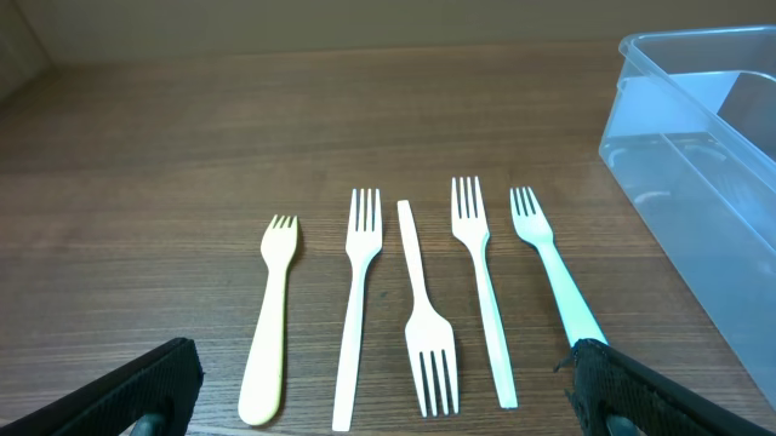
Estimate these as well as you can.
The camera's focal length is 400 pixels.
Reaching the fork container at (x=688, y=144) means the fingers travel 18.6 cm right, 0.8 cm up and 16.7 cm forward.
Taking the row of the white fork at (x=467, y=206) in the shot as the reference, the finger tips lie below it.
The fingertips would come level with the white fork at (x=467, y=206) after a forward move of 22.2 cm.
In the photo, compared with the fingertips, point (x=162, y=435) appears lower.
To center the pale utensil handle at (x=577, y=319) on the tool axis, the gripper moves 11.5 cm right and 8.7 cm down.
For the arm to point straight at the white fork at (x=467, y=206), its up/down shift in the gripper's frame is 6.0 cm down.
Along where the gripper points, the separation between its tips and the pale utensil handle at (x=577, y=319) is 11.6 cm.
